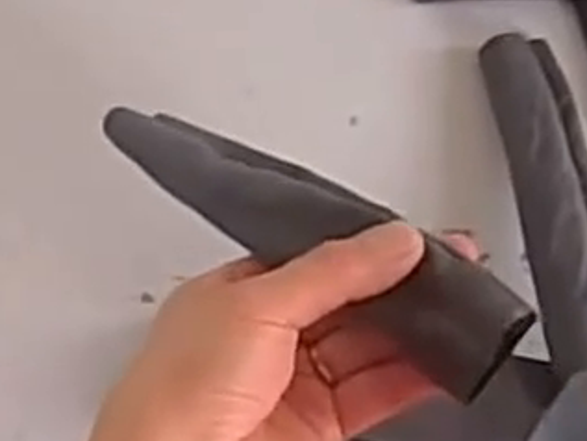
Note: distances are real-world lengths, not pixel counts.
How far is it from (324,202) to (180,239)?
140mm

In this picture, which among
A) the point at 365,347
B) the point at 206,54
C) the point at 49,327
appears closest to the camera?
the point at 365,347

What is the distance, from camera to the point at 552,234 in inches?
21.86

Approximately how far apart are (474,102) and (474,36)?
3.4 centimetres

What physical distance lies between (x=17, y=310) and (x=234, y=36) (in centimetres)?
17.0

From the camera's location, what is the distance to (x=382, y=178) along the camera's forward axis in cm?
59.0

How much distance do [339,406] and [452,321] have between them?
54mm

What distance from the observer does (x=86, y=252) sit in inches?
22.34

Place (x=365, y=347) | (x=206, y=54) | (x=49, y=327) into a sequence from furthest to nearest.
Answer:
(x=206, y=54) > (x=49, y=327) > (x=365, y=347)

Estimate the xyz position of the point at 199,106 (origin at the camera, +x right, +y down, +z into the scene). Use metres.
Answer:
(-0.044, -0.053, 0.604)

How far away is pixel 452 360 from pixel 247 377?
64 mm

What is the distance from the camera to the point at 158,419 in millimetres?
383

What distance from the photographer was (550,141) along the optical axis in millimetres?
575

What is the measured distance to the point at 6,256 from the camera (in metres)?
0.564

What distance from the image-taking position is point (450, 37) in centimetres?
61.9

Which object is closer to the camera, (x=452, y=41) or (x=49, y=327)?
(x=49, y=327)

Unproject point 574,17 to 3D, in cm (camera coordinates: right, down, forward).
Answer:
(13.4, -9.7, 62.6)

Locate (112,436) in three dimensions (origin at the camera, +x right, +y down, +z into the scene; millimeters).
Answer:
(-54, 64, 384)

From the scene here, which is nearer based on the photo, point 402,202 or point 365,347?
point 365,347

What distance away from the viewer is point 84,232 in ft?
1.874

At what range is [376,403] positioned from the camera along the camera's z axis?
432 mm

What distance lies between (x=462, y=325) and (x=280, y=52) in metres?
0.248

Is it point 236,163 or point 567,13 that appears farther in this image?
point 567,13
